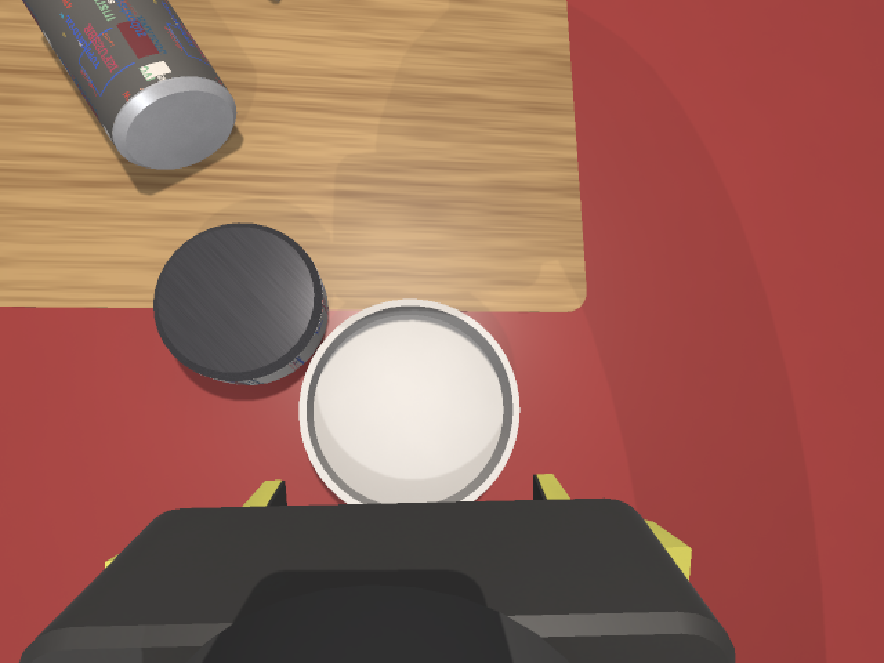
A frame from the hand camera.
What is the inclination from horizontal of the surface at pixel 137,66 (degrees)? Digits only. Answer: 1
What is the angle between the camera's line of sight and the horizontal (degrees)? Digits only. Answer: 78
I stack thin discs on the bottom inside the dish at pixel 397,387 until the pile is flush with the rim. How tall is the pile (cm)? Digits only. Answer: 2.0
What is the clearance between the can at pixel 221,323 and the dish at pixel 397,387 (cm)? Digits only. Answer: 0.4
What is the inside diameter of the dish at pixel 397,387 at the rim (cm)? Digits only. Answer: 11.1
